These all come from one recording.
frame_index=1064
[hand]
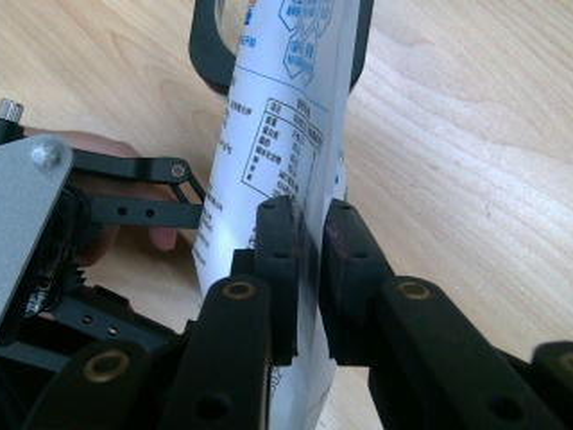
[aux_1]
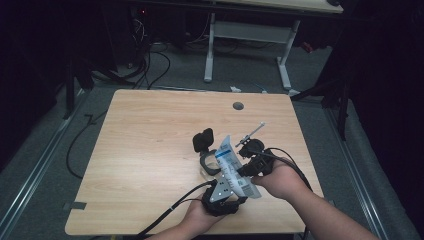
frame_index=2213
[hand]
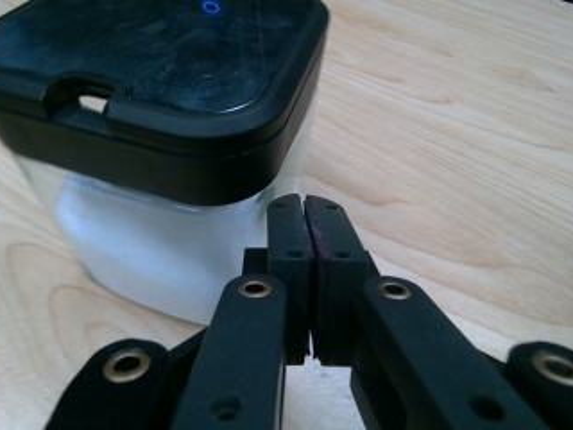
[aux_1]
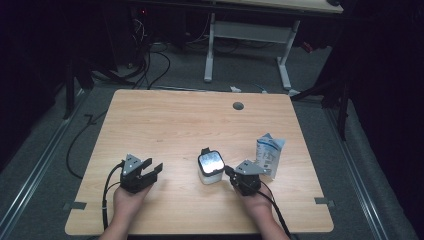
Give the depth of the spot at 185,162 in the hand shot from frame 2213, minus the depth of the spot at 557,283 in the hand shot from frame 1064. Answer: -15.7 cm.
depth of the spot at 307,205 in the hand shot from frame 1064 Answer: 9.9 cm.
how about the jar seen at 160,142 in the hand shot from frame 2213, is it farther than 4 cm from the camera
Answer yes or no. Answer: Yes.
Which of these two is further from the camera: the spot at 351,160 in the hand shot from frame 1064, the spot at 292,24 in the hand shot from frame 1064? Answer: The spot at 351,160 in the hand shot from frame 1064.
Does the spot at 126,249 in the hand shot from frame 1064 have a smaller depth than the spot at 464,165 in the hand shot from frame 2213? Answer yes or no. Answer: No.
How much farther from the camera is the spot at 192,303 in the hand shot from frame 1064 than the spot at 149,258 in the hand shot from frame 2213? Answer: 12.7 cm.
